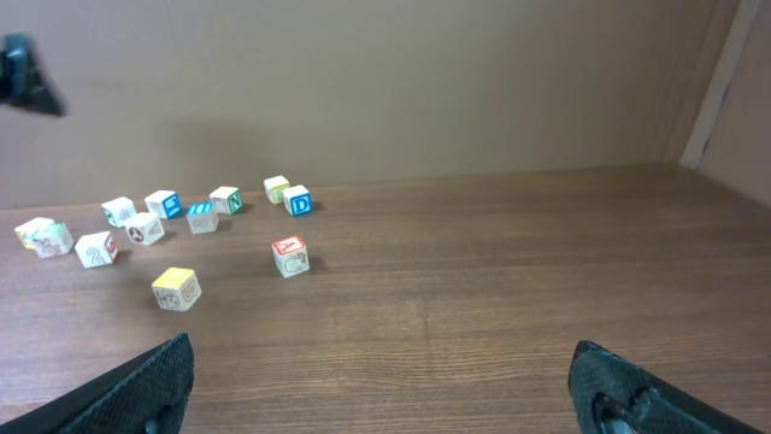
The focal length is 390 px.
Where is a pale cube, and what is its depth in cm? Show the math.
Pixel: (175, 287)
Edge pixels: (176, 268), (176, 310)
Size in the image = 310 - 268 = 42 px
Physical size ~ 4.1 cm
Distance from the camera = focal length * physical size / size in the image = 390 * 4.1 / 42 = 38.1 cm
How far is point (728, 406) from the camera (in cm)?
27.3
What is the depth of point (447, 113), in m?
0.595
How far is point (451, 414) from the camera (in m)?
0.277
